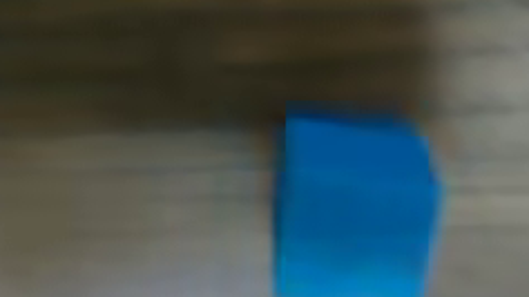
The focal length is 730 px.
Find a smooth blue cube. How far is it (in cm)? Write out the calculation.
Pixel: (353, 215)
Edge pixels: (275, 207), (436, 222)
Size in the image = sqrt((436 - 275)^2 + (222 - 207)^2) = 162 px
Physical size ≈ 2.8 cm
Distance = focal length * physical size / size in the image = 730 * 2.8 / 162 = 12.6 cm
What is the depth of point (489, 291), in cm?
16.4
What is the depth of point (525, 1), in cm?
13.9
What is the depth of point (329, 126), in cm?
14.4
